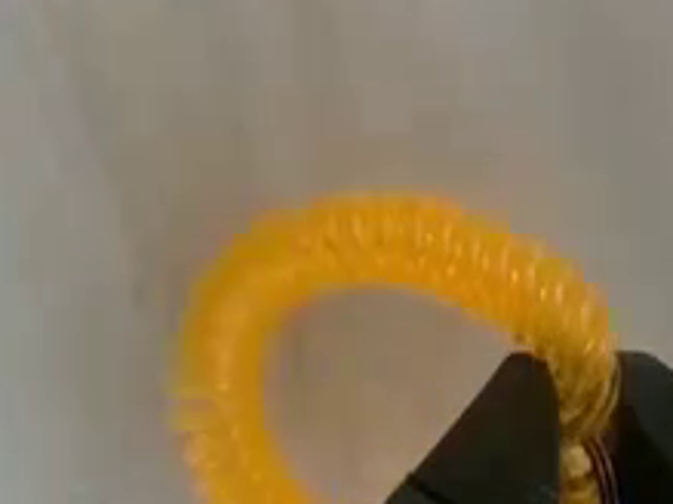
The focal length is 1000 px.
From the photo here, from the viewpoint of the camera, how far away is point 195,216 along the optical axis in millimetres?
134

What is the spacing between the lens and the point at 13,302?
140mm

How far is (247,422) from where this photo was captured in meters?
0.12

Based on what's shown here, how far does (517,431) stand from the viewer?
83 millimetres

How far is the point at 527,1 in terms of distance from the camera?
124mm

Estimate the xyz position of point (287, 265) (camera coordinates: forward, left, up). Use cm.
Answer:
(11.9, 0.5, -0.2)

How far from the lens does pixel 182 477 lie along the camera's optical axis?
0.454 feet

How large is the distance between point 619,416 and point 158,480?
0.07 m

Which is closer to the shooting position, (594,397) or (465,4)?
(594,397)

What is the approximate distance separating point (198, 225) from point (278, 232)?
0.056ft

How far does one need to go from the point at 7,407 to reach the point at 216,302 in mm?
36

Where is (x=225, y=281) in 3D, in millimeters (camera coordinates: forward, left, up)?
(124, 13, -3)

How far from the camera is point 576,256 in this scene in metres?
0.13

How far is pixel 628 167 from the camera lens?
0.12 metres

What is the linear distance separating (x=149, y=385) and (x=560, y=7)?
2.87 inches

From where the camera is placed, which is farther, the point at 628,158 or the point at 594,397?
the point at 628,158

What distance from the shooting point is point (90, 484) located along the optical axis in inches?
5.54

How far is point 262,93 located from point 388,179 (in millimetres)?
19

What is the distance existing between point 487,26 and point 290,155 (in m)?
0.03

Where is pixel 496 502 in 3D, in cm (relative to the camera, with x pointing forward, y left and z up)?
(7.1, -1.1, -1.8)
